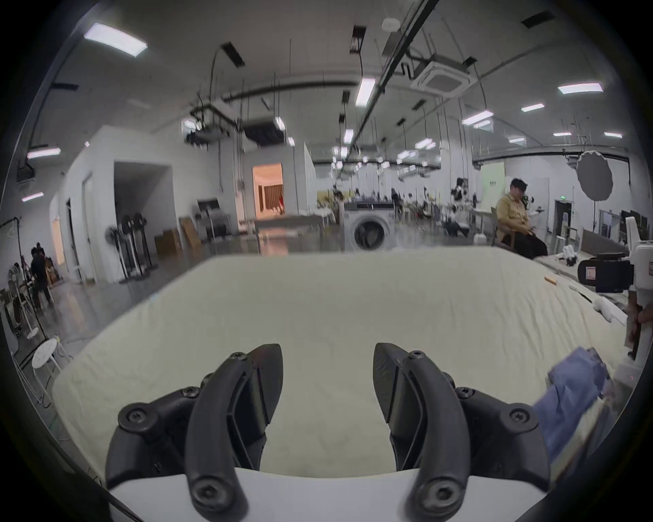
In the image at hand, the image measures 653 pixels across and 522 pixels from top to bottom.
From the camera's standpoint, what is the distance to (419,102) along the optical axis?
5.520 m

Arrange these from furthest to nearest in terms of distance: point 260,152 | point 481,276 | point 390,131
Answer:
point 390,131 > point 260,152 > point 481,276

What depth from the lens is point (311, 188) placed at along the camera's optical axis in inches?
280.30

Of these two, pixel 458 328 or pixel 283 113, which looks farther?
pixel 283 113

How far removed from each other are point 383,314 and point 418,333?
11.2cm

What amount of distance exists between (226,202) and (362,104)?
510.1 centimetres

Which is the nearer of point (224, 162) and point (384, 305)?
point (384, 305)

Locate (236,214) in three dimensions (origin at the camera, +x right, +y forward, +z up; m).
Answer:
(-3.034, 5.899, 1.591)

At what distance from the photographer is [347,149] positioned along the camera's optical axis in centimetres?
752.4

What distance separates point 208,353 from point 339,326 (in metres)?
0.307

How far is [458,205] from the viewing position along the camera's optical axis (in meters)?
4.061

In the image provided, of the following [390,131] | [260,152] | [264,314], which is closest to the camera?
[264,314]

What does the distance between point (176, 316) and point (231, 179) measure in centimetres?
645.6

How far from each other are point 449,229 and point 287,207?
17.212ft

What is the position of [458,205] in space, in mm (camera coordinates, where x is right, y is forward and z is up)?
(3359, 4067, 1441)

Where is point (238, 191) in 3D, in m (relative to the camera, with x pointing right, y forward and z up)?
(-3.042, 5.917, 2.417)

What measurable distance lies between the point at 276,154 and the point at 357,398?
7232mm

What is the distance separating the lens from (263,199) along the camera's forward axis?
6672 mm

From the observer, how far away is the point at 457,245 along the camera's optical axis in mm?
3402

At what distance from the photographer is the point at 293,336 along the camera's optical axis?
1.346 ft

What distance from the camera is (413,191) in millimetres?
7448

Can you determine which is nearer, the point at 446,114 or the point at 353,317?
the point at 353,317

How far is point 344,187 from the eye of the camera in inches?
296.87
